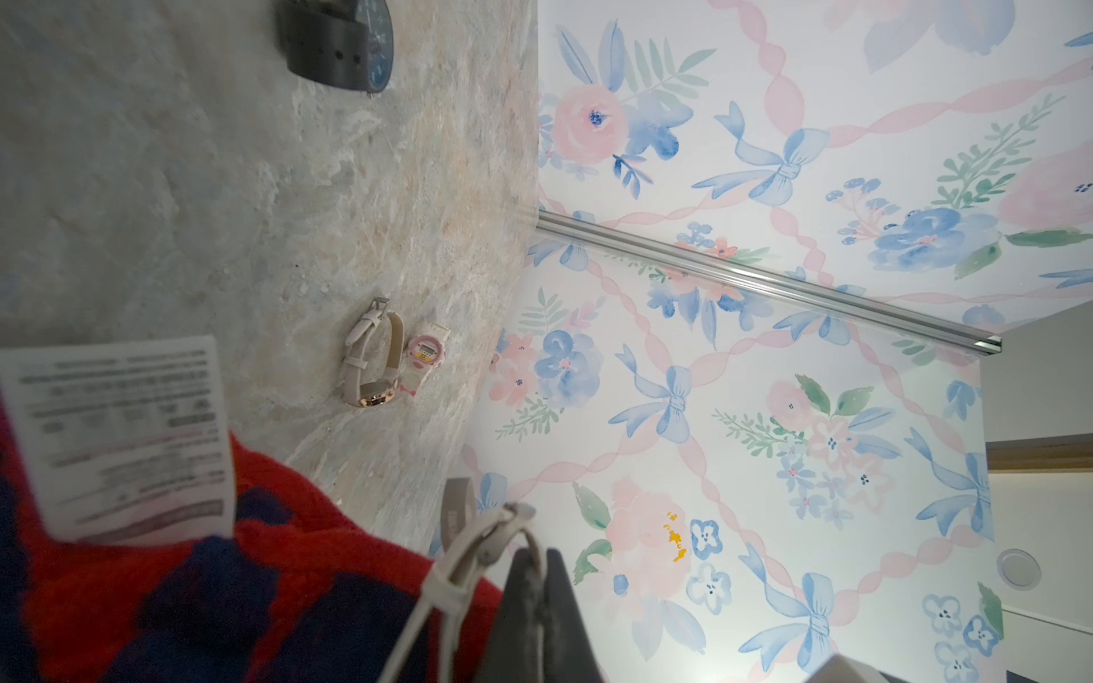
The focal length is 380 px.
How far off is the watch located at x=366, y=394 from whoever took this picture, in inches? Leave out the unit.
10.2
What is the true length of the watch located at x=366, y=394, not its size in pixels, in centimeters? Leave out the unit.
7.1
